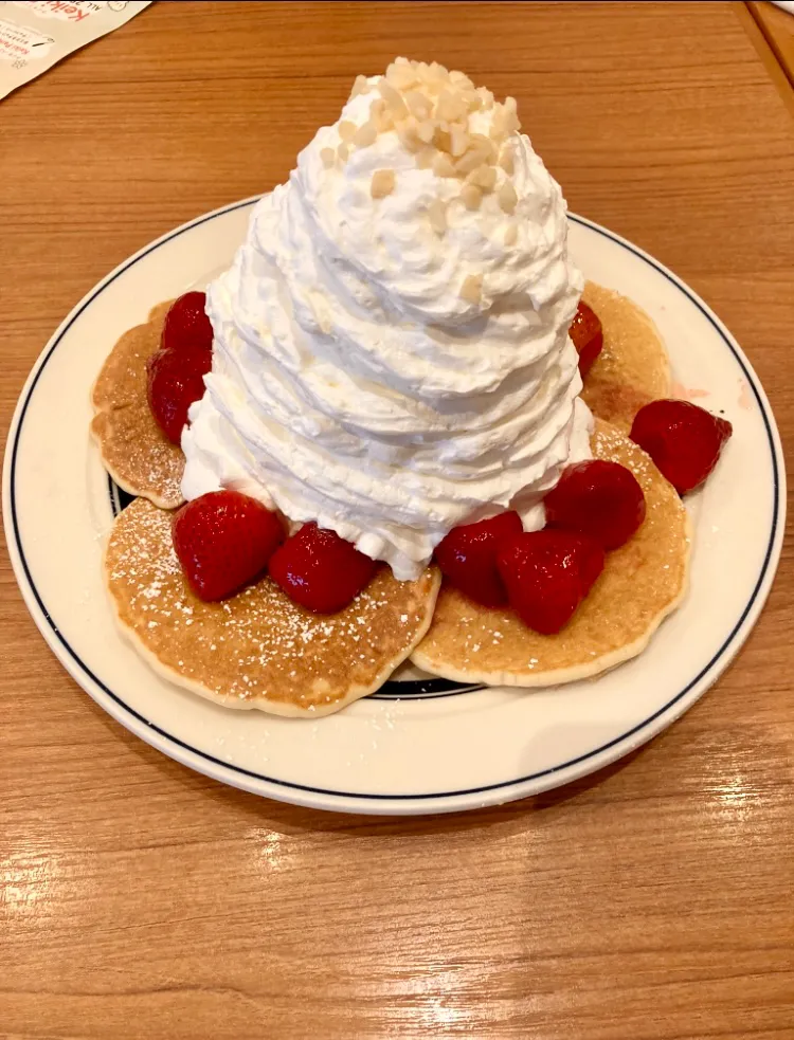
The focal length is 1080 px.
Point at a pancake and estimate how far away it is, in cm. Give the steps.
Location: (257, 628)
Endpoints: (111, 594), (407, 657)
Apparent size = √((407 - 111)² + (657 - 594)²) = 303 px
Actual size ≈ 9.9 cm
Distance from the camera = focal length × actual size / apparent size = 1080 × 9.9 / 303 = 35.3 cm
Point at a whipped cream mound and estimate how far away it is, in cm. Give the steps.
Location: (398, 329)
Endpoints: (347, 536), (457, 75)
Apparent size = √((457 - 347)² + (536 - 75)²) = 474 px
Actual size ≈ 14.0 cm
Distance from the camera = focal length × actual size / apparent size = 1080 × 14.0 / 474 = 31.9 cm
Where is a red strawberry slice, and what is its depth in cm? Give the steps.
Location: (224, 542)
Endpoints: (185, 577), (264, 506)
Apparent size = √((264 - 185)² + (577 - 506)²) = 106 px
Actual size ≈ 3.4 cm
Distance from the camera = focal length × actual size / apparent size = 1080 × 3.4 / 106 = 34.6 cm
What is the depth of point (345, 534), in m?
0.350
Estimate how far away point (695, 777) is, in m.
0.361
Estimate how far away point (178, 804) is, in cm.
35.2
